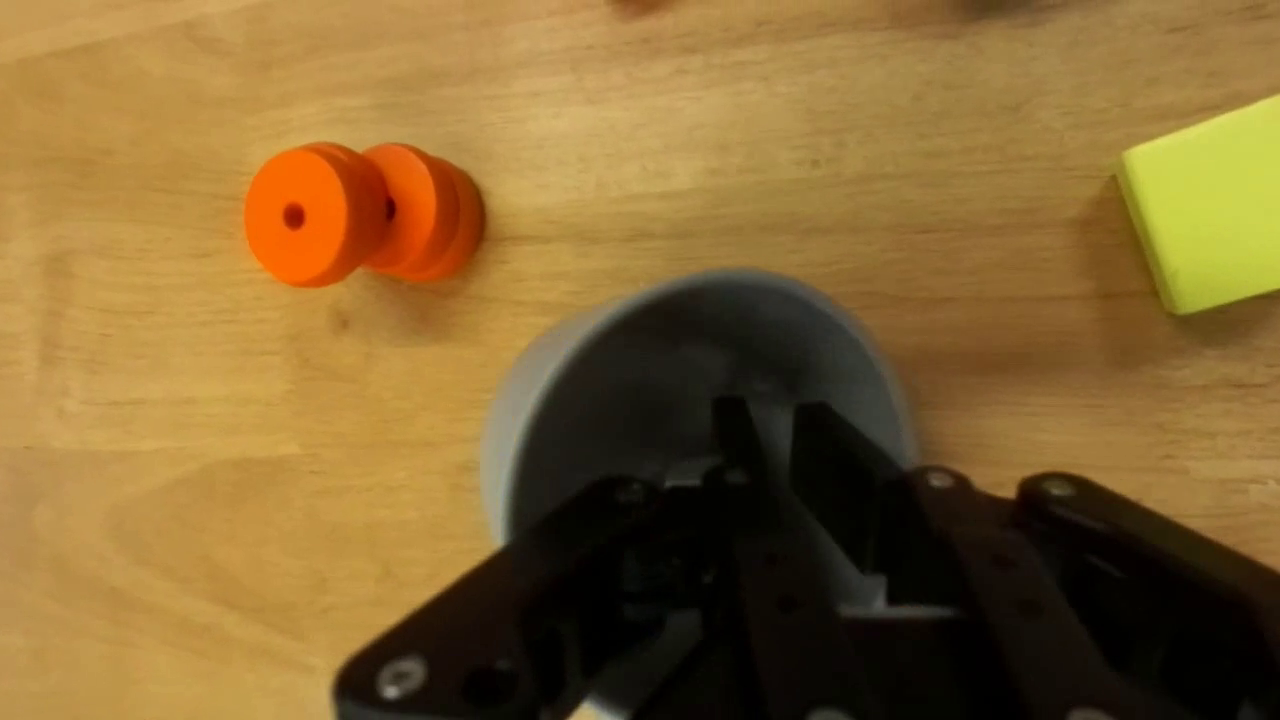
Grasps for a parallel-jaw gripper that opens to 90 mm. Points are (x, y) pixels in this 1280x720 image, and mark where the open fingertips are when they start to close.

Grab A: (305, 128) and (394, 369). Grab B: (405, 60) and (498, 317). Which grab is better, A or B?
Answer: A

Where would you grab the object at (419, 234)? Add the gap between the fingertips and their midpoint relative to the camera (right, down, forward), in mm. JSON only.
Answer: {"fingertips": [[370, 119], [415, 319]], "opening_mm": 61, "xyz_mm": [-75, -43, 218]}

